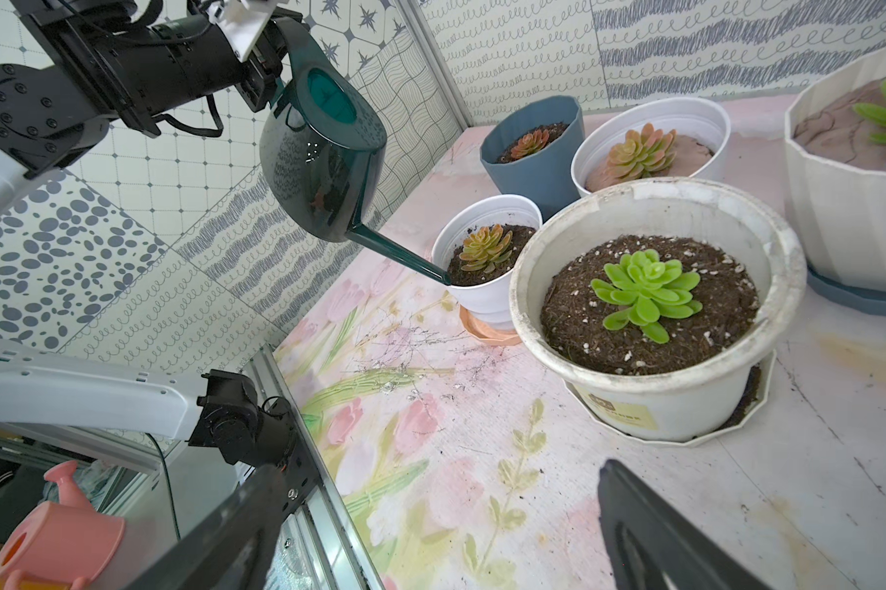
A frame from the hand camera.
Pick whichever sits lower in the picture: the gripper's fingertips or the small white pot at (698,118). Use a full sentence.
The gripper's fingertips are lower in the picture.

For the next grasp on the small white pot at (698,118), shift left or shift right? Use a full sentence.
Horizontally, the small white pot at (698,118) is offset from the gripper to the right.

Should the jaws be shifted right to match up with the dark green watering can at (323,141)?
No.

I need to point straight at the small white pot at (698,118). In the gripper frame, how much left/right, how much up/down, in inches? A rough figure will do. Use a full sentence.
The sideways and vertical offset from the gripper's axis to the small white pot at (698,118) is 10 in to the right and 3 in up.

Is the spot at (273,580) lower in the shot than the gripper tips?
Yes.

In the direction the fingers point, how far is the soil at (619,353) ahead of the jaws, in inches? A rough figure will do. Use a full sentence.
The gripper's remaining advance to be level with the soil at (619,353) is 5 in.

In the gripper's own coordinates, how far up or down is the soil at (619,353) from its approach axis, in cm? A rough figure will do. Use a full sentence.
The up/down offset of the soil at (619,353) from the tool axis, in gripper coordinates, is 5 cm down.

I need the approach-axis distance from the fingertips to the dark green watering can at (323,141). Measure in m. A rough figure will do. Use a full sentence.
For the fingertips to be even with the dark green watering can at (323,141), the arm must advance 0.28 m.

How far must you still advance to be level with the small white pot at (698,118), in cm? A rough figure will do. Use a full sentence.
The gripper's remaining advance to be level with the small white pot at (698,118) is 29 cm.

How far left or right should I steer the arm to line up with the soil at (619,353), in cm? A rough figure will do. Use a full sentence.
Relative to the jaws, the side-to-side position of the soil at (619,353) is 13 cm to the right.

